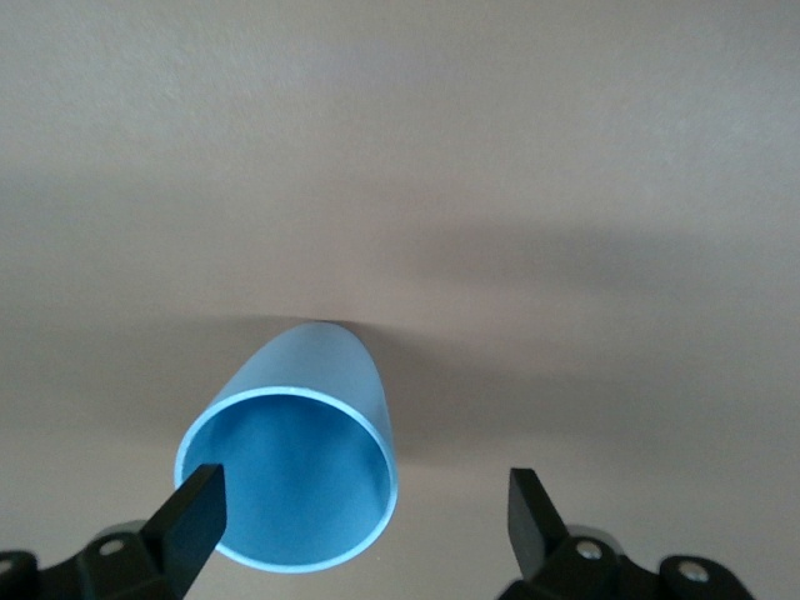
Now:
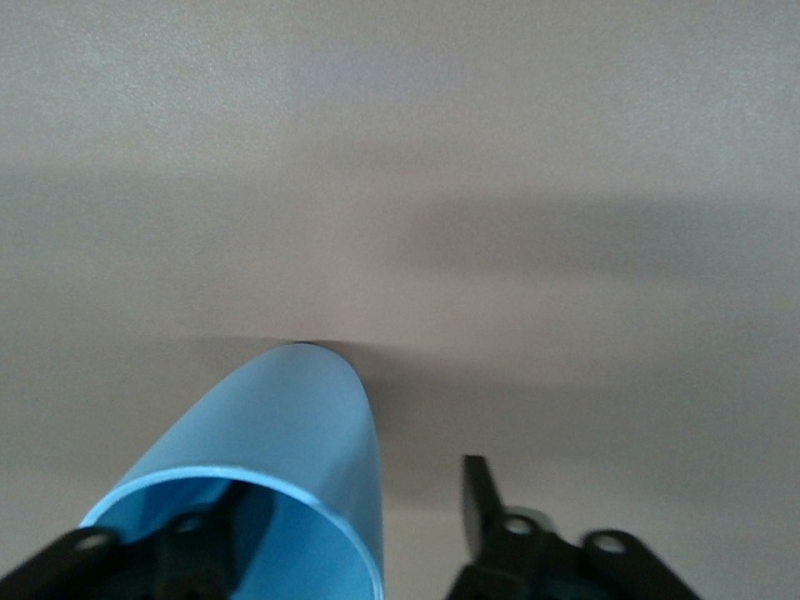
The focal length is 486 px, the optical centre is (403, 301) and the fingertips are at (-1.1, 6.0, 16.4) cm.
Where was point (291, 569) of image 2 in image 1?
[315, 491]
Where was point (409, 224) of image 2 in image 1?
[414, 232]
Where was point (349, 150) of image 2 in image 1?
[369, 172]
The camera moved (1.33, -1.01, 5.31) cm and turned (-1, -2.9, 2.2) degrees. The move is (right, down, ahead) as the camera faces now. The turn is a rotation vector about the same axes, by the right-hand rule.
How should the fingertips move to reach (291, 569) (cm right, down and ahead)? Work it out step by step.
Match in image 1: (315, 491)
Lens distortion: small
Without the rotation = (315, 491) rotated by (1, 2.9, -2.2) degrees = (348, 483)
Disparity in y = 483 - 569 = -86 px
Pixels from centre = 483 - 301 = 182 px
Depth = (focal length · move down - pixels from centre · move ahead) / disparity = (486 · (-1.01) - 182 · 5.31) / (-86) = (-490.86 - 966.42) / (-86) = -1457.28 / (-86) = 16.9 cm
Right of the camera = (x - centre x) · depth / focal length = (291 - 403) · 16.9 / 486 = -3.9 cm
Down from the camera = (y - centre y) · depth / focal length = (569 - 301) · 16.9 / 486 = 9.3 cm
Offset = (right, down, depth) - fingertips = (-3.9, 9.3, 16.9) - (-1.1, 6.0, 16.4) = (-2.8, 3.3, 0.5) cm
Would closing now pinch that exact spot? no
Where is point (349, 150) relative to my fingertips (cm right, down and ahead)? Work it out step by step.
Match in image 1: (369, 172)
Lens distortion: small
Without the rotation = (369, 172) rotated by (1, 2.9, -2.2) degrees = (388, 164)
Disparity in x = 388 - 349 = 39 px
Pixels from centre = 388 - 403 = -15 px
Depth = (focal length · move right - pixels from centre · move ahead) / disparity = (486 · 1.33 - (-15) · 5.31) / 39 = (646.38 - (-79.65)) / 39 = 726.03 / 39 = 18.6 cm
Right of the camera = (x - centre x) · depth / focal length = (349 - 403) · 18.6 / 486 = -2.1 cm
Down from the camera = (y - centre y) · depth / focal length = (150 - 301) · 18.6 / 486 = -5.8 cm
Offset = (right, down, depth) - fingertips = (-2.1, -5.8, 18.6) - (-1.1, 6.0, 16.4) = (-1.0, -11.8, 2.2) cm
Would closing now pinch that exact spot? no
